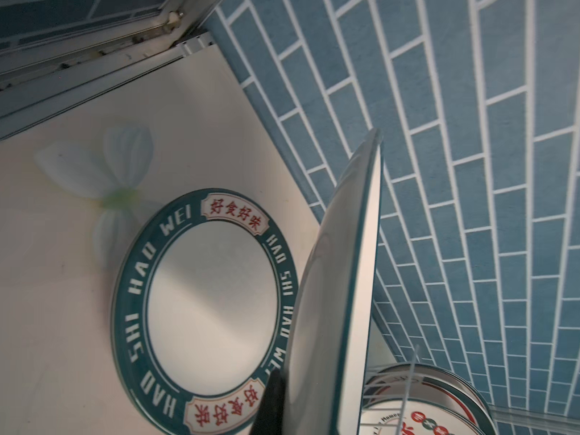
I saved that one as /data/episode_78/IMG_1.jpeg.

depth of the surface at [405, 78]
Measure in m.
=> 0.306 m
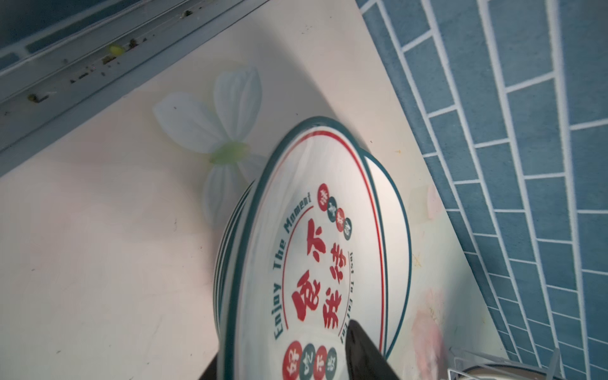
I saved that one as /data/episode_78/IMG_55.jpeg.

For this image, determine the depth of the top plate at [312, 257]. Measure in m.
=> 0.171 m
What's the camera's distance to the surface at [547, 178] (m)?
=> 0.274 m
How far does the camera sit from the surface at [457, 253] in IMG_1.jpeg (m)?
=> 0.432 m
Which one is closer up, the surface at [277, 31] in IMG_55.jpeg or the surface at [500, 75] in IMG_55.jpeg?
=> the surface at [277, 31] in IMG_55.jpeg
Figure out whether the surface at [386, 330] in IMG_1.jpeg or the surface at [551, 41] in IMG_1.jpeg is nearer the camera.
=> the surface at [551, 41] in IMG_1.jpeg
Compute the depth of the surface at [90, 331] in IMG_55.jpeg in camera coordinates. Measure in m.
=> 0.115 m
